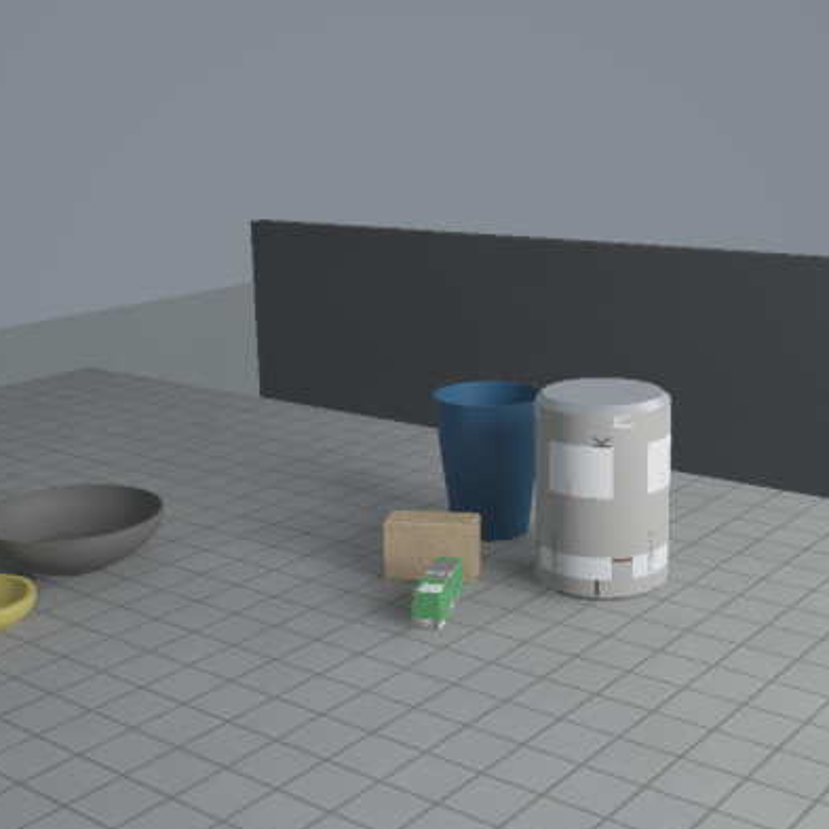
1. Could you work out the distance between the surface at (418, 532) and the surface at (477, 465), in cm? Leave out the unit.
7.2
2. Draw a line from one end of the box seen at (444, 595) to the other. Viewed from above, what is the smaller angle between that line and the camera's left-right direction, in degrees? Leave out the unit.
74
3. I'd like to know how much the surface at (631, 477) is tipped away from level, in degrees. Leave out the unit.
90
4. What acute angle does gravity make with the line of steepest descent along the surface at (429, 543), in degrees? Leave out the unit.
0
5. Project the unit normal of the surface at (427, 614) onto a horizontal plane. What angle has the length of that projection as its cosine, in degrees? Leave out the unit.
0
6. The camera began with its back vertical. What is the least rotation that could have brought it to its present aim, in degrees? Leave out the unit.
14
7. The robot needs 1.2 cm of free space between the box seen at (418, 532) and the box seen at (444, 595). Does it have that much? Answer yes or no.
Yes
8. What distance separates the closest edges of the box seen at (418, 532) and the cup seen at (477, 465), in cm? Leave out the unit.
4.4
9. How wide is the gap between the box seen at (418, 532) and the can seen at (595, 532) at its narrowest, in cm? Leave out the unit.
3.3
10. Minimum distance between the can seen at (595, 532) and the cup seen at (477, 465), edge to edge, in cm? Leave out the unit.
3.7
